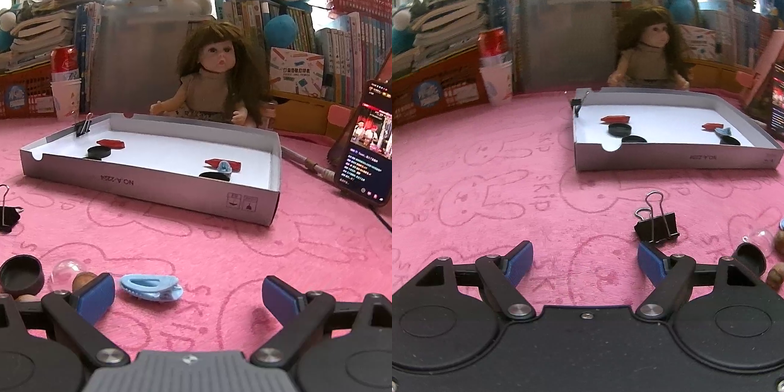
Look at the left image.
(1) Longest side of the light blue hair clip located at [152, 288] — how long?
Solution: I'd put the light blue hair clip located at [152, 288] at 3.8 cm.
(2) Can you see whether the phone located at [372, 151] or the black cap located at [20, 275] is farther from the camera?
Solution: I think the phone.
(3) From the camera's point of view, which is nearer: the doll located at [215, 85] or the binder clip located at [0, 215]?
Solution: Going with the binder clip.
